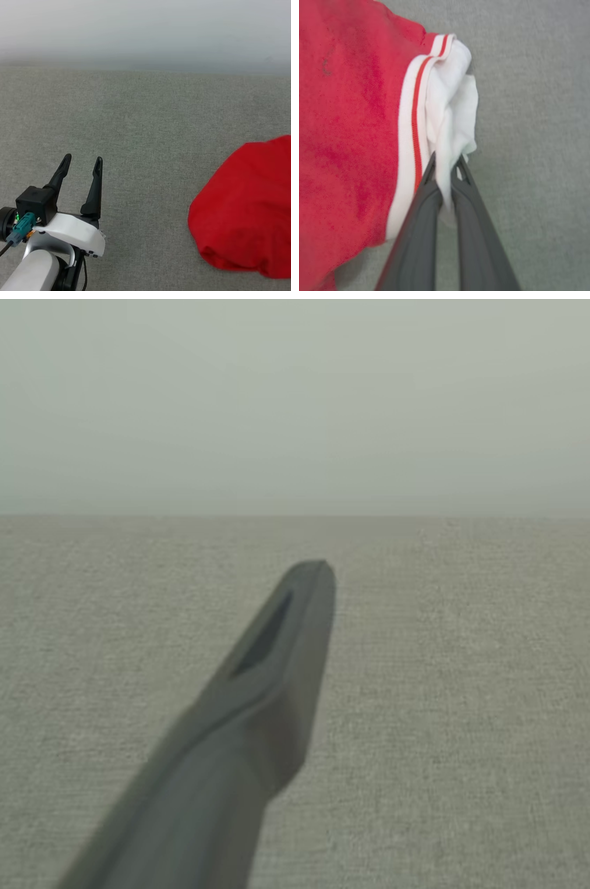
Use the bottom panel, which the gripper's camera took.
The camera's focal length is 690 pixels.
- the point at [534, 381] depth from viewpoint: 55 centimetres
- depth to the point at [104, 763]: 29 centimetres
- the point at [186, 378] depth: 59 centimetres
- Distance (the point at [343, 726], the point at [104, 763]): 9 centimetres
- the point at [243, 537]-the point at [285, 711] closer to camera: the point at [285, 711]
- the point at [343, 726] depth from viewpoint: 29 centimetres
